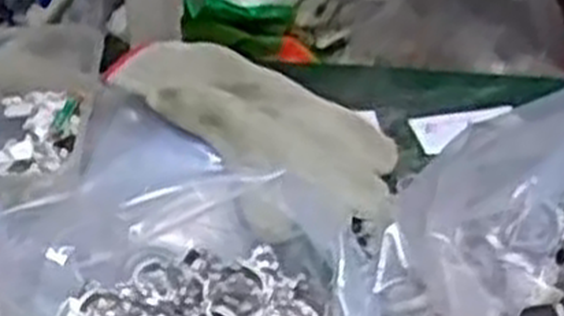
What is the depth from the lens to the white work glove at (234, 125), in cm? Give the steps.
Opposite edges: (113, 66), (389, 194)
Real size across the view ≈ 20.0 cm
Apparent size = √((389 - 113)² + (194 - 66)²) = 304 px
Focal length ≈ 1050 px
Distance = focal length × real size / apparent size = 1050 × 20.0 / 304 = 69.1 cm
